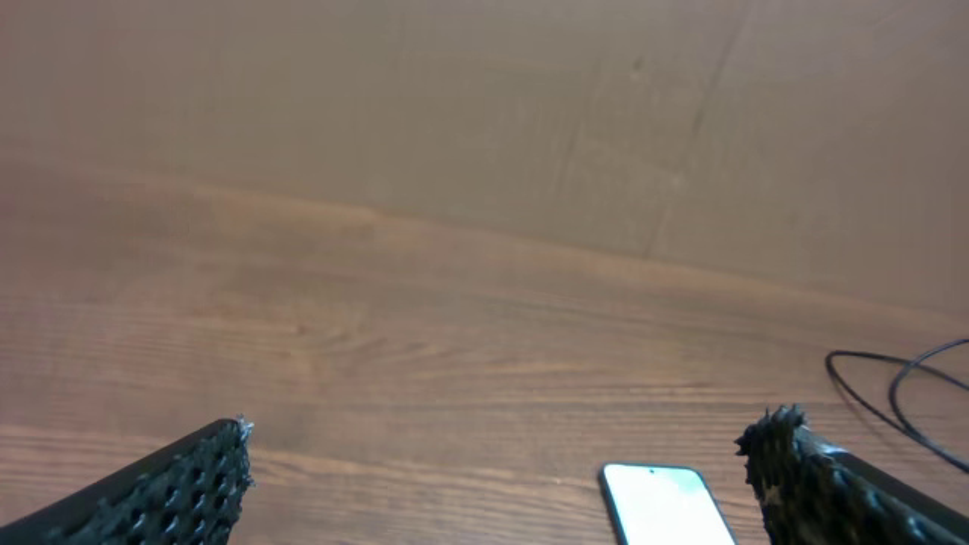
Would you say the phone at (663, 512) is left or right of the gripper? Right
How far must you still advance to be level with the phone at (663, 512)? About 5.7 in
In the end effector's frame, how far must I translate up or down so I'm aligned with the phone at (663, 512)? 8.1 in down
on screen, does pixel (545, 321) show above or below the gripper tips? Above
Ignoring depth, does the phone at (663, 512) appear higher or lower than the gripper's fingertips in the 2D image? Lower
